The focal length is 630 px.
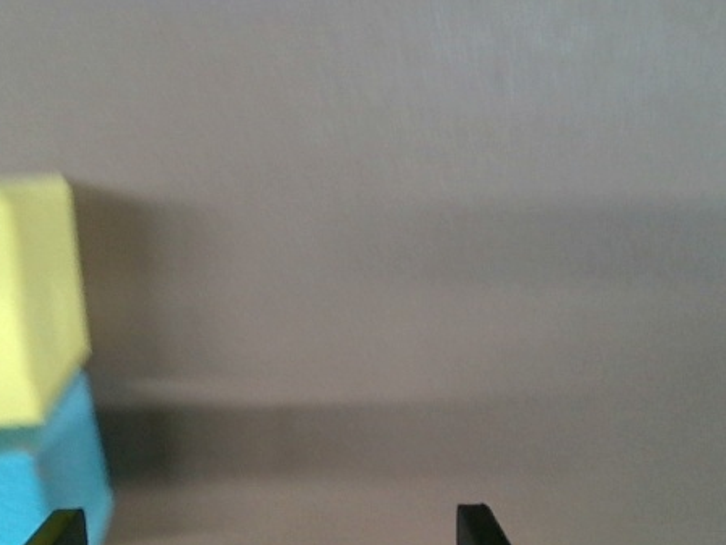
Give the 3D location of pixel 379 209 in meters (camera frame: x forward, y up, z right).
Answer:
(0.232, 0.023, 0.006)

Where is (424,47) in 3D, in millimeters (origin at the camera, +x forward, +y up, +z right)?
(222, 78, 21)

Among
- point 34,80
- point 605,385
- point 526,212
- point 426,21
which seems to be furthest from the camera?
point 605,385

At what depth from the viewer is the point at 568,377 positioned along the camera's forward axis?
0.26 m

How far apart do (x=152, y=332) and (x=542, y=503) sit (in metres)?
0.18

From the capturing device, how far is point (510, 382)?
0.26 metres

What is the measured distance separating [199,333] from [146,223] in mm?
45

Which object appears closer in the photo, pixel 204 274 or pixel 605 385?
pixel 204 274

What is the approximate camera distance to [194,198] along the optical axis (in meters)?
0.22

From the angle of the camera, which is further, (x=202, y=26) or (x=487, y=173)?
(x=487, y=173)

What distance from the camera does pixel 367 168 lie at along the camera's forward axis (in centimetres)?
22.8

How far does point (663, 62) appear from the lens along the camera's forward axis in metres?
0.24

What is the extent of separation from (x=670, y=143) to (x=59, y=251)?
22.5 cm

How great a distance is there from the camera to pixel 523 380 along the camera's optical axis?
0.26 metres

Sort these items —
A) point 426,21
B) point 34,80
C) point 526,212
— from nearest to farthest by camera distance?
point 34,80
point 426,21
point 526,212

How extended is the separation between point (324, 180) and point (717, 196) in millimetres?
156

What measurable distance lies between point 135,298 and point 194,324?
0.02 m

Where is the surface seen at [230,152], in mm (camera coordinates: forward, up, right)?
(217, 42, -47)

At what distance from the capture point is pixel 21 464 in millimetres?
164

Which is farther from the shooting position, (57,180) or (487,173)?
(487,173)

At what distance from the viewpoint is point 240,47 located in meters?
0.21

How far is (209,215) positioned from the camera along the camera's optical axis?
220 millimetres

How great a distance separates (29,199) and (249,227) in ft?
0.25
